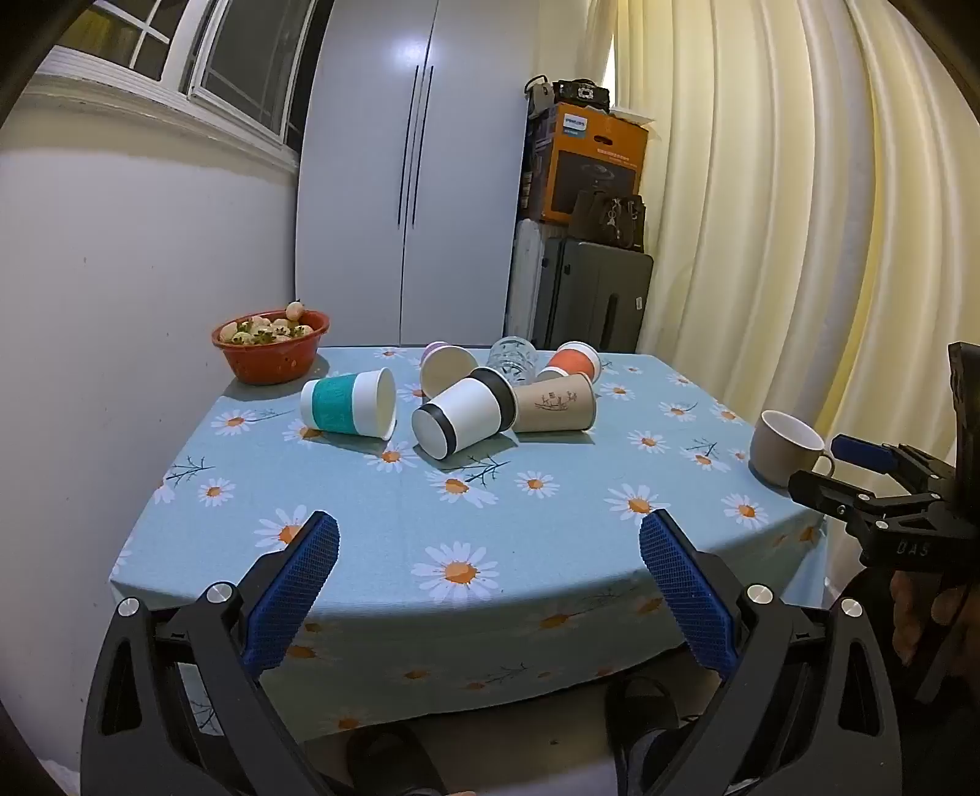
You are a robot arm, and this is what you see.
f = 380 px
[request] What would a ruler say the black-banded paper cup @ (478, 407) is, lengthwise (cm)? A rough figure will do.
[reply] 11 cm
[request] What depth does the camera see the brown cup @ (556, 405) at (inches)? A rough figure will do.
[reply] 16 in
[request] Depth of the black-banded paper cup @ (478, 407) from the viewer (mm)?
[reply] 371 mm
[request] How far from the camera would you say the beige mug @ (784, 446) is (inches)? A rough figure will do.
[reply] 14 in
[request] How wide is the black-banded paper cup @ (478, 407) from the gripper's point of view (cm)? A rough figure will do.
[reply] 6 cm
